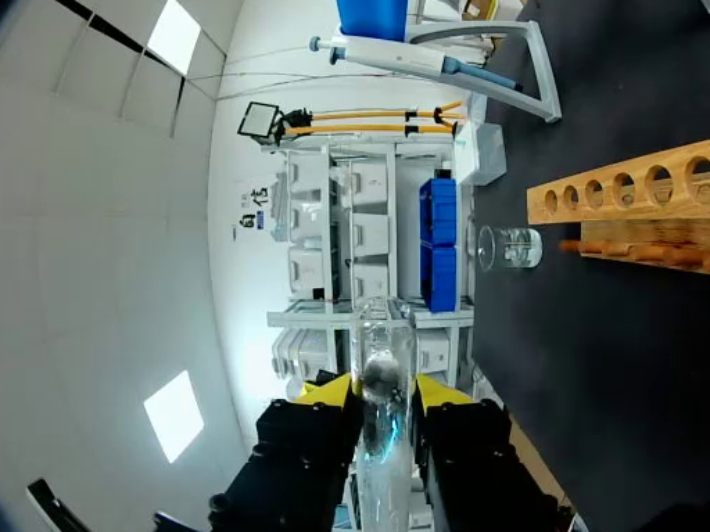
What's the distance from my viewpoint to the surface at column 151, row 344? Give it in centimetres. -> From where the picture was taken, the surface at column 151, row 344 is about 172.3 centimetres away.
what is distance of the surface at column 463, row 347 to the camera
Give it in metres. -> The distance between the lens and the surface at column 463, row 347 is 2.142 metres.
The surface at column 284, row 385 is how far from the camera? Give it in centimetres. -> The z-distance from the camera to the surface at column 284, row 385 is 260.4 centimetres.
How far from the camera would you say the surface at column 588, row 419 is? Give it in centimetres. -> The range from the camera to the surface at column 588, row 419 is 21.3 centimetres.
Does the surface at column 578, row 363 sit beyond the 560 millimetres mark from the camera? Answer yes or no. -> No
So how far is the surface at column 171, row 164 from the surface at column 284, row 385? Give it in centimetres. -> The surface at column 171, row 164 and the surface at column 284, row 385 sit about 222.6 centimetres from each other.
